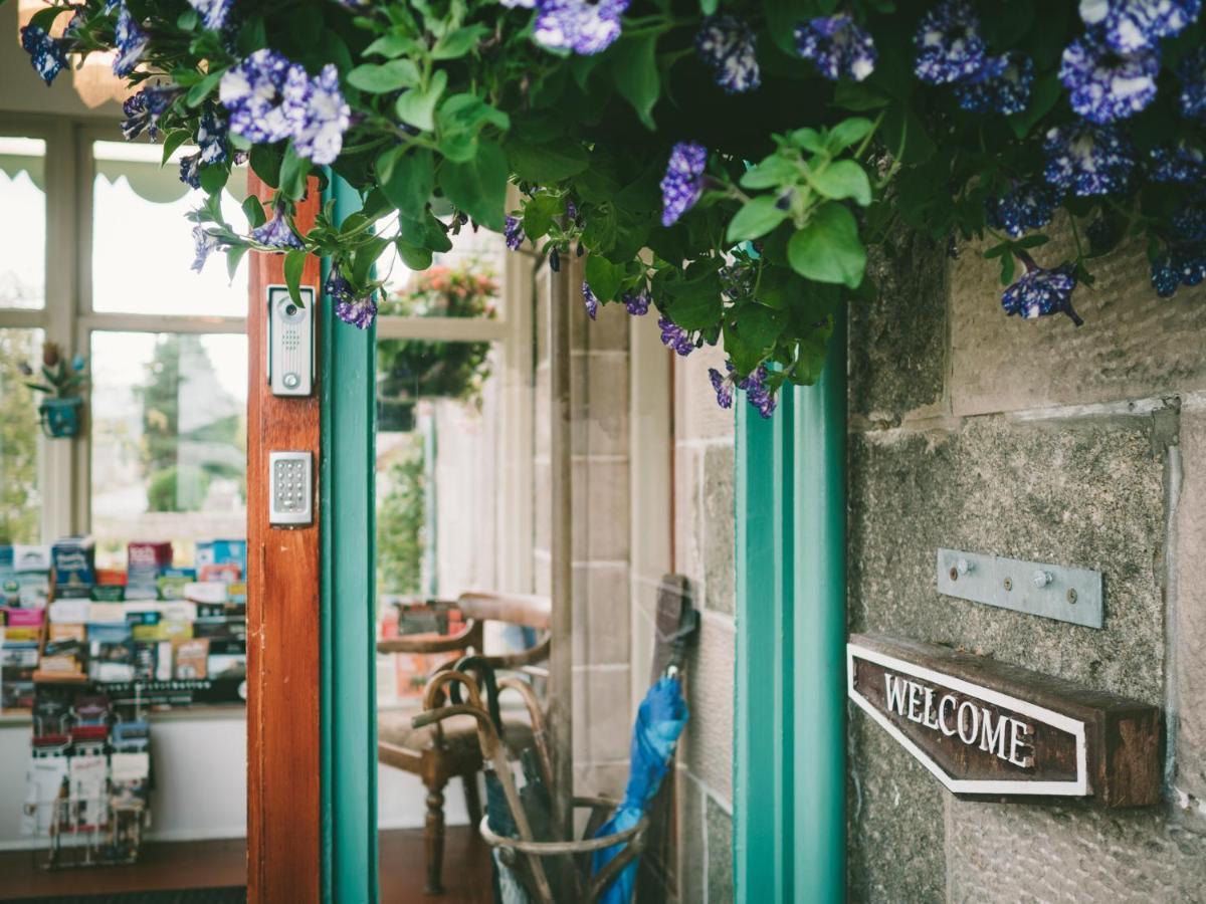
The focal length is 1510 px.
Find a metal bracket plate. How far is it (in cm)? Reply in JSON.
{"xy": [1023, 586], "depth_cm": 158.8}
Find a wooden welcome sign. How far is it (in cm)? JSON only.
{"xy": [1006, 725], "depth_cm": 149.8}
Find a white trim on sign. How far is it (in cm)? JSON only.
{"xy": [985, 697], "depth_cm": 152.8}
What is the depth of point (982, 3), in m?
1.168
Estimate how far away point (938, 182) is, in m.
1.321
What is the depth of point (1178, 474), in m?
1.398
